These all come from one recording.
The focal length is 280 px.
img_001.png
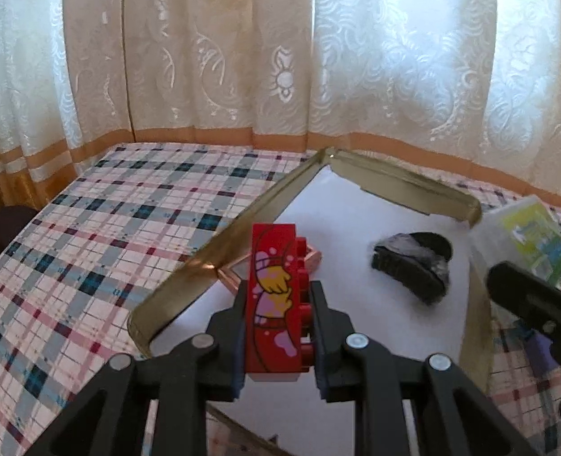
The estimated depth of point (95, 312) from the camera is eighteen centimetres.
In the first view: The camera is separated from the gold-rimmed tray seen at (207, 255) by eighteen centimetres.
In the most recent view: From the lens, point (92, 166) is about thirty-seven centimetres away.
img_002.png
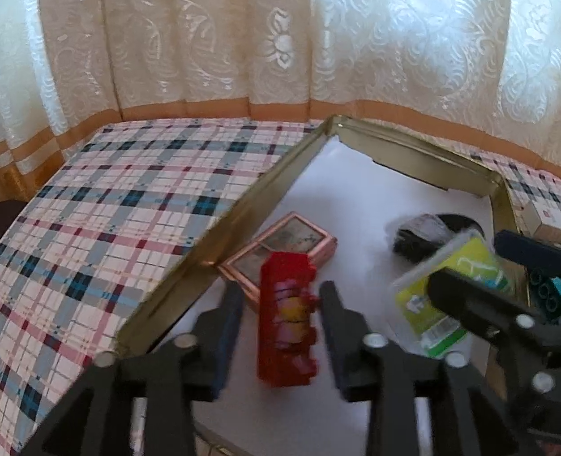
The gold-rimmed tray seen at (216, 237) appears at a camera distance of sixteen centimetres.
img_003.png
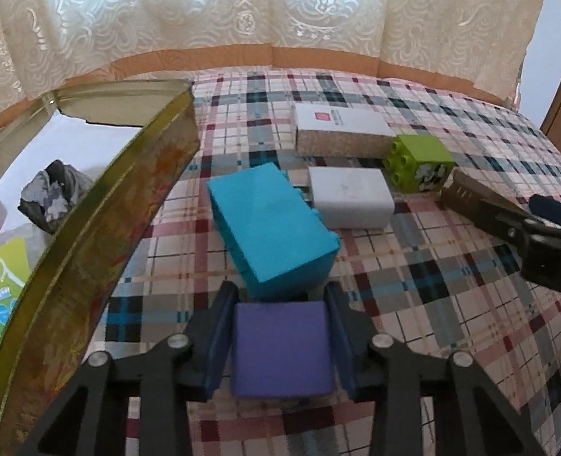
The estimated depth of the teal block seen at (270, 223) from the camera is twelve centimetres.
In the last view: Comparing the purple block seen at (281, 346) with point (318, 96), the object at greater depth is point (318, 96).
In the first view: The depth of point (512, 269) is eight centimetres.
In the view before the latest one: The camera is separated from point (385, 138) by twenty-six centimetres.
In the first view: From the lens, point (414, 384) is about six centimetres away.
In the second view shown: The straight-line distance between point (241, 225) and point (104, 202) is seventeen centimetres.
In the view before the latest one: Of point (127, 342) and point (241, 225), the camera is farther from point (241, 225).
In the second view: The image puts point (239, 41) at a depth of twenty-nine centimetres.
